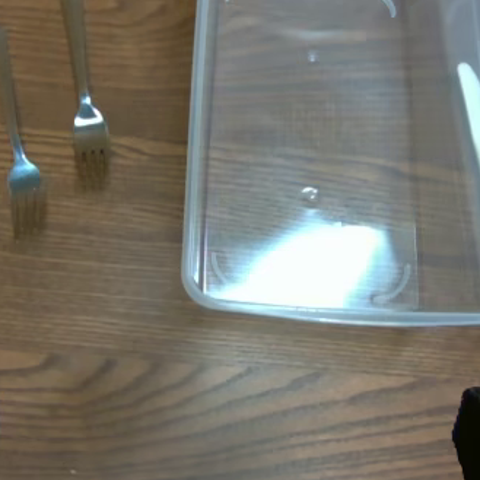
Which way should the wrist camera pan, left or right, to bring the metal handle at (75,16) to the middle of the image?
left
Would shifting the gripper slightly leftward, as seen by the camera, bring it nearer to the metal handle?
yes
